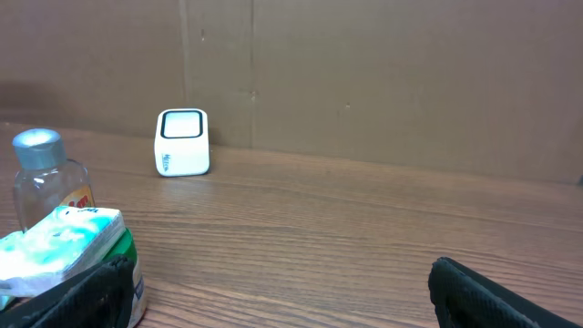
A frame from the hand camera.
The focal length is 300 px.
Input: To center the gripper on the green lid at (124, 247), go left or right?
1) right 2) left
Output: 2
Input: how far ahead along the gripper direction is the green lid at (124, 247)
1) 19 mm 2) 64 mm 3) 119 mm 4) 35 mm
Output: 3
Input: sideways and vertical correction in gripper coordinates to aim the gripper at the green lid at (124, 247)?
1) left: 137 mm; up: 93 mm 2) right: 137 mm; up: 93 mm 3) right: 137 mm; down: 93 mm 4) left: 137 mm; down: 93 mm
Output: 4
